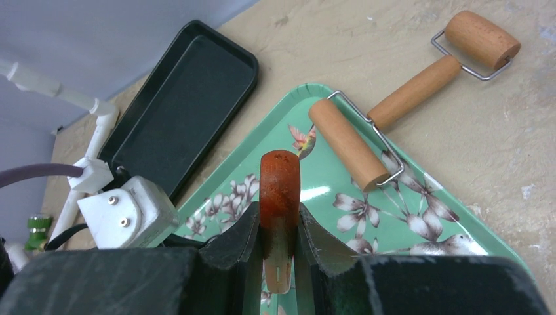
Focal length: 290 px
The orange-brown handle at (438,73) width?
A. 0.4 inches
B. 0.9 inches
B.
How far is the rolling pin at (485,42) away from the orange-brown handle at (438,73)?
A. 6.3 inches
B. 3.3 inches
C. 1.7 inches
D. 12.3 inches
C.
